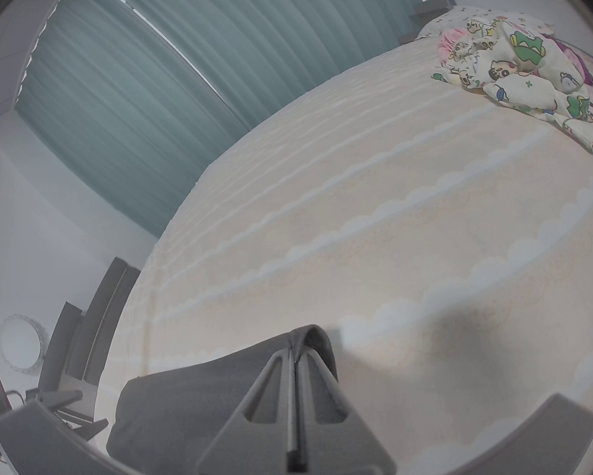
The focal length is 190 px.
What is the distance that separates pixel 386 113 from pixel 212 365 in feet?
1.226

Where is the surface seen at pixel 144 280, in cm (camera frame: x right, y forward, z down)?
(-45.7, 45.7, 12.2)

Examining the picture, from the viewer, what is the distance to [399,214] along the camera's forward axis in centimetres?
13.1

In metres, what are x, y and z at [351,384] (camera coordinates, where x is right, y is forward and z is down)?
(0.029, 0.079, 0.075)

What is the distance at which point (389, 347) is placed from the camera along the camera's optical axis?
0.082m

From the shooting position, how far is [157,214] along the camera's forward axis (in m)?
1.759

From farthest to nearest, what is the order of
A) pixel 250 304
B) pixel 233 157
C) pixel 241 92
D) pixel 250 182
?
pixel 241 92, pixel 233 157, pixel 250 182, pixel 250 304

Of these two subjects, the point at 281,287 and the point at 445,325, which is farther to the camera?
the point at 281,287

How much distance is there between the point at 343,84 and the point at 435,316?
0.761 metres

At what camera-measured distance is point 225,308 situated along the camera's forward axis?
0.565 feet

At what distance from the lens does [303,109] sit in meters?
0.570

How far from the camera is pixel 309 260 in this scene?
0.152 meters

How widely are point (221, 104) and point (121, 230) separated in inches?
63.81

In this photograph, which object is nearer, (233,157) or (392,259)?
(392,259)

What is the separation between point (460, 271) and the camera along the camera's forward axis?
8.3cm

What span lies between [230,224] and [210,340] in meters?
0.179

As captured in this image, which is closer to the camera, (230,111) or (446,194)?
(446,194)

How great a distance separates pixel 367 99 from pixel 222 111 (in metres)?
1.298

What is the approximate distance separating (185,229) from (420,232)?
0.517 meters

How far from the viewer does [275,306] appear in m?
0.141

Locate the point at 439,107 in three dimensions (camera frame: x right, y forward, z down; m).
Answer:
(0.185, 0.183, -0.170)

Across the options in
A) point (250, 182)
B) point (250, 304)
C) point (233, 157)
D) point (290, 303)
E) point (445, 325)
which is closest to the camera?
point (445, 325)

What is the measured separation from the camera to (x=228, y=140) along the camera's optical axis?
4.516 ft
